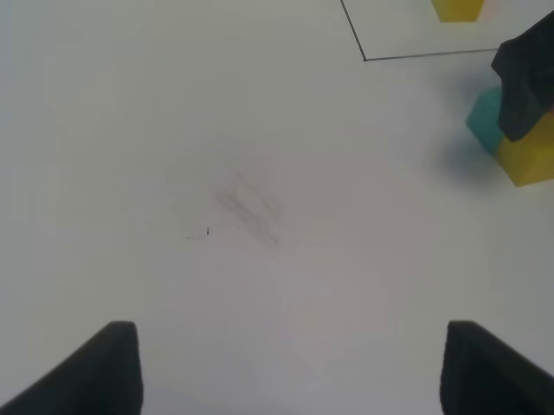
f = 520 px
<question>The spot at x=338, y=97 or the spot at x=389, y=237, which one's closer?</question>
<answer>spot at x=389, y=237</answer>
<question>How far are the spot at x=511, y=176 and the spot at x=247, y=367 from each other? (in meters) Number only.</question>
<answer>0.279</answer>
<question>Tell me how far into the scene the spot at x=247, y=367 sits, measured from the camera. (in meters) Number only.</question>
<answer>0.350</answer>
